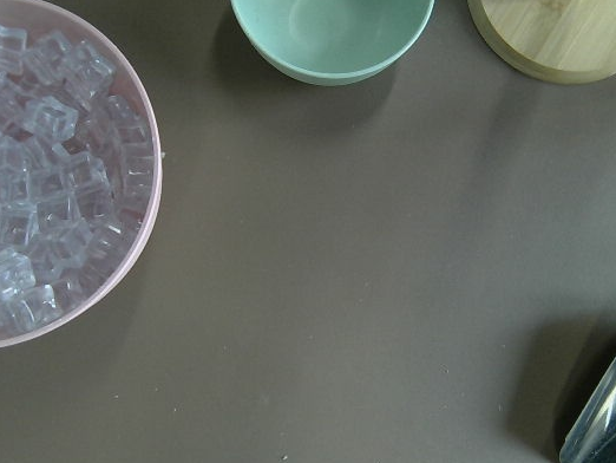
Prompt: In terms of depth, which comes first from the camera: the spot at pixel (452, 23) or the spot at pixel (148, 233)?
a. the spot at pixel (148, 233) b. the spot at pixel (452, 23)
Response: a. the spot at pixel (148, 233)

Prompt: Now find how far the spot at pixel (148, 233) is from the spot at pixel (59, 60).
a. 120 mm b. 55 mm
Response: a. 120 mm

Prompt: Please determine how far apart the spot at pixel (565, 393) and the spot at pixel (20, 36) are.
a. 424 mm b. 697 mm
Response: a. 424 mm

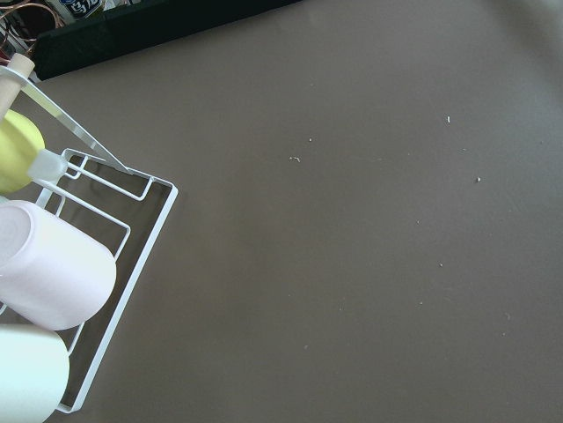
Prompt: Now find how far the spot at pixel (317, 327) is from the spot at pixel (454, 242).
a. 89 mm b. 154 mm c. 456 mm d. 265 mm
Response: b. 154 mm

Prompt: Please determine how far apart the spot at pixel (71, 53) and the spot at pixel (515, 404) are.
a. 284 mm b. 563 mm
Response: b. 563 mm

